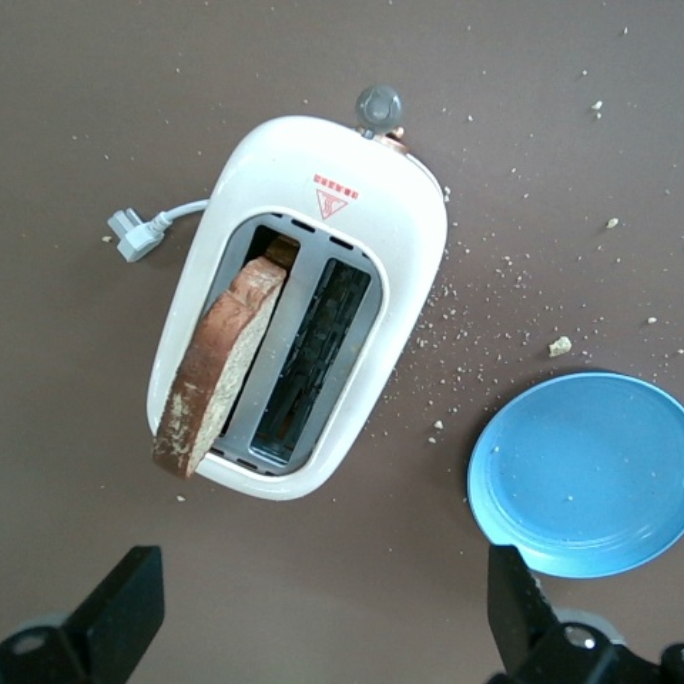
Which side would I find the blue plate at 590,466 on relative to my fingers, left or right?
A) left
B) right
B

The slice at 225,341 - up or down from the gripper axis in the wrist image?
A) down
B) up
B

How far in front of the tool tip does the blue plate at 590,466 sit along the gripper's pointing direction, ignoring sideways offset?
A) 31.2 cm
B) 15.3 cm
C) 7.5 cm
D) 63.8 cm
A

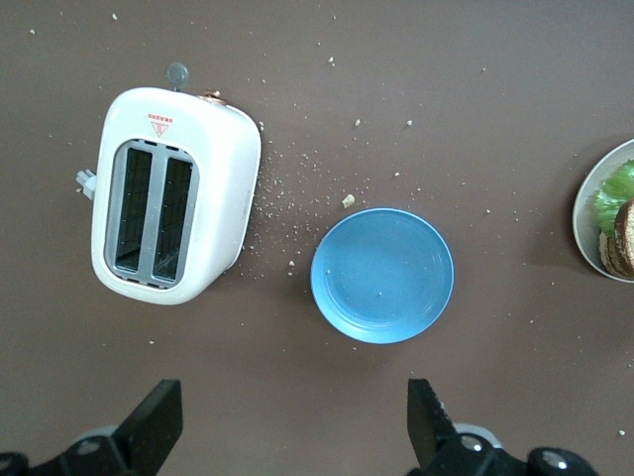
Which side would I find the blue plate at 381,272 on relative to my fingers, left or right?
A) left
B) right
B

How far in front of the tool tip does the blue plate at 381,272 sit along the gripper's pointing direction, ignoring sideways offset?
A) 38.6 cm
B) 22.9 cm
A

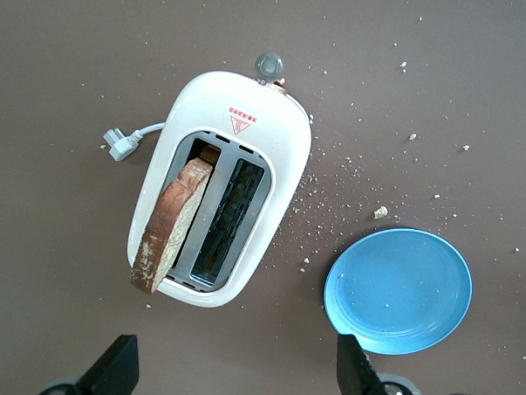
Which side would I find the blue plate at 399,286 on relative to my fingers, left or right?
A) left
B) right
B

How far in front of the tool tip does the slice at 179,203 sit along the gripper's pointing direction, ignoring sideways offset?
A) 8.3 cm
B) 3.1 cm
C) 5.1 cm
A

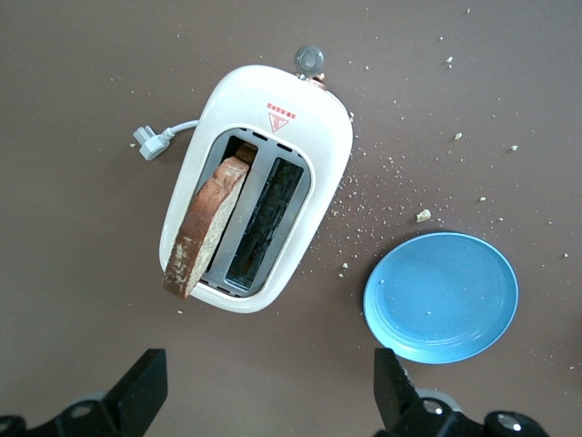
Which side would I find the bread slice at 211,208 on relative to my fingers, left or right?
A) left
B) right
A

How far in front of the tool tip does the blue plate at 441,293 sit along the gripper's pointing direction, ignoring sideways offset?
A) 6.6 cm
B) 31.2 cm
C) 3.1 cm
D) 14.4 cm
B

